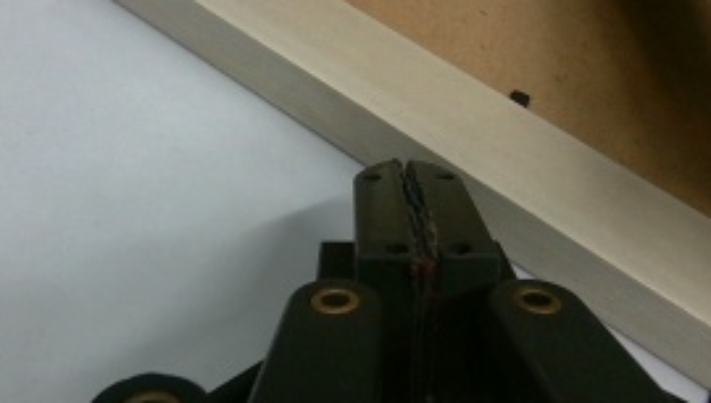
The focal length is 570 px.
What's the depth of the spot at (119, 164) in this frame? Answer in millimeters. 126 mm
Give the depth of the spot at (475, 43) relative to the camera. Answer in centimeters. 13.9 cm
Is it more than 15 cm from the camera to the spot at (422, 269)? no
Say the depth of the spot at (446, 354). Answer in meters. 0.079 m
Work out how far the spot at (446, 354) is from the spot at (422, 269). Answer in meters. 0.012 m
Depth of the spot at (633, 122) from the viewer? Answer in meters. 0.136 m
